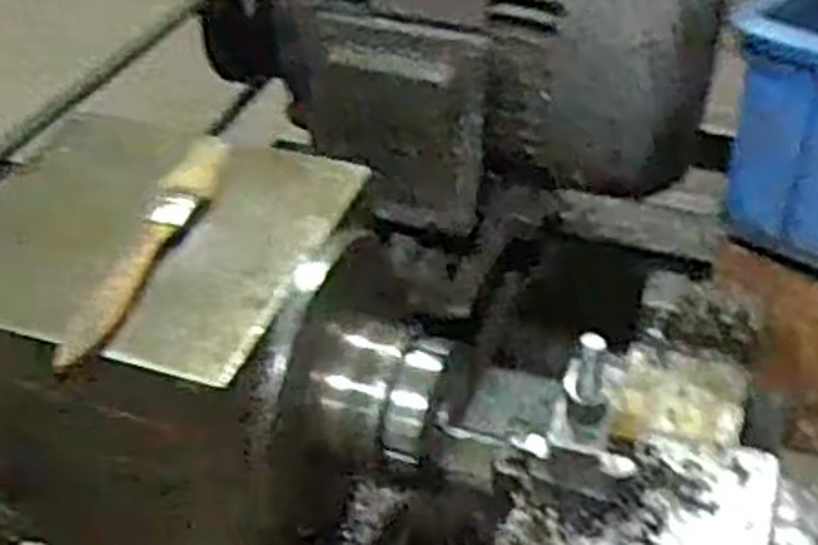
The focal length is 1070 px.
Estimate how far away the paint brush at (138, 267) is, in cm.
48.1
